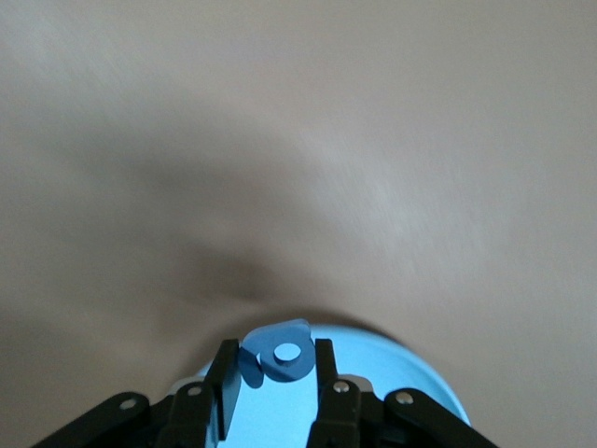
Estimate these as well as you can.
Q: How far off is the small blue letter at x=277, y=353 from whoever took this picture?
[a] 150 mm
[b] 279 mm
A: [a]
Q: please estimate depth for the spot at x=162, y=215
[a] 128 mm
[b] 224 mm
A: [b]
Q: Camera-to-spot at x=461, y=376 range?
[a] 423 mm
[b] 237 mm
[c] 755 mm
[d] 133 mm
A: [b]
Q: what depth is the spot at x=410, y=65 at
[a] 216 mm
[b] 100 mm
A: [a]
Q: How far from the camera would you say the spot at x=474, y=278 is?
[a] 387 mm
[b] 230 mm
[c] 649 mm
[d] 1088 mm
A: [b]
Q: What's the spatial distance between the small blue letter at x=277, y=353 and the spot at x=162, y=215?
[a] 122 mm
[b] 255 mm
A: [a]
